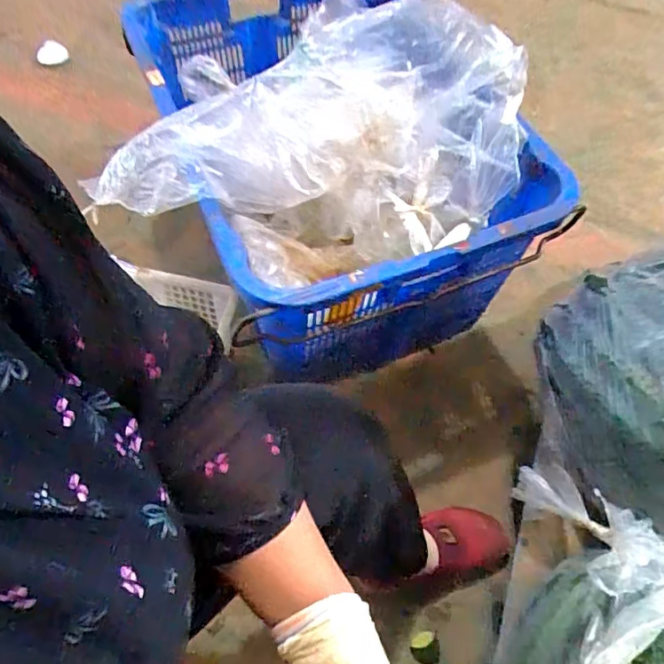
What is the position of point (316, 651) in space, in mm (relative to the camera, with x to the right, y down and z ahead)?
(-10, 199, 332)

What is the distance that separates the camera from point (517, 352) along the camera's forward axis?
3.250 feet

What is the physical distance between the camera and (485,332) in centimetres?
101.6

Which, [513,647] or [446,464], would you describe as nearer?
[513,647]

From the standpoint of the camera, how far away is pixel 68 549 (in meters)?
0.211

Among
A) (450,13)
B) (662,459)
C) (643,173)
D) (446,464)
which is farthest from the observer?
(643,173)

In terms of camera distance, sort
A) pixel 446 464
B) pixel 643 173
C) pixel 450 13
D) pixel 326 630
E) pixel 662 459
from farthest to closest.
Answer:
pixel 643 173
pixel 446 464
pixel 450 13
pixel 662 459
pixel 326 630

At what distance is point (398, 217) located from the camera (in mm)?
684

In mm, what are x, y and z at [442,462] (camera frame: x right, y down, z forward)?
(182, 214, 870)

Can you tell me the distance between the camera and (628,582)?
42.8cm

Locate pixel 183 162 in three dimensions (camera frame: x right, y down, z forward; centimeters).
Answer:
(-17.7, -20.2, 62.6)

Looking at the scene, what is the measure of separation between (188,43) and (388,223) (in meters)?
0.483

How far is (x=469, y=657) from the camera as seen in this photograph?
2.346 ft

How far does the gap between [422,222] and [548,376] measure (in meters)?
0.255

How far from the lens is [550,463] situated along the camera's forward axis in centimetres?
65.6

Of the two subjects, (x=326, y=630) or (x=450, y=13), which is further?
(x=450, y=13)

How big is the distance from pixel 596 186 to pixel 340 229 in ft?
2.391

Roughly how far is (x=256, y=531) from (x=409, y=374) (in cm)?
63.2

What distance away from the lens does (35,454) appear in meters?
0.206

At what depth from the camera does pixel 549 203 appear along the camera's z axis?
27.09 inches

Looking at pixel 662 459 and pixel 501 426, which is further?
pixel 501 426

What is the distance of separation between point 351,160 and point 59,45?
39.48 inches

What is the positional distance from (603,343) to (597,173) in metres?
0.765
